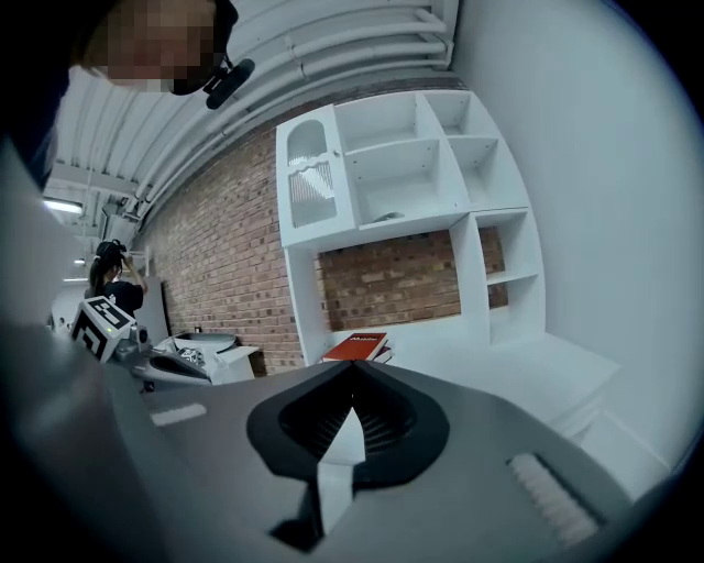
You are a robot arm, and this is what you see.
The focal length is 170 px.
### Is pixel (397, 216) or pixel (499, 266) the nearer one? Tell me briefly.
Of pixel (397, 216) and pixel (499, 266), the lower depth value goes to pixel (397, 216).

### Is pixel (437, 363) or pixel (231, 360) the nearer one? Tell me briefly.
Of pixel (437, 363) and pixel (231, 360), the lower depth value goes to pixel (437, 363).

### Is pixel (275, 289) or pixel (497, 343) the nearer one? Tell me briefly.
Of pixel (275, 289) and pixel (497, 343), the lower depth value goes to pixel (497, 343).

### I'd like to know the distance between pixel (499, 266) and pixel (497, 343). Measure in cm. No need to be exact. Tell me briefly.
Pixel (499, 266) and pixel (497, 343) are 46 cm apart.

### How far apart are pixel (397, 216) and pixel (231, 360) in real space, point to point? Measure in cm. No need to be exact. Tell me briefly.
distance from pixel (397, 216) to pixel (231, 360) is roughly 118 cm

### What depth does the camera see pixel (361, 135) at? Measure in cm. No need to be exact. Tell me briefly.
Relative to the camera, pixel (361, 135) sits at a depth of 77 cm.

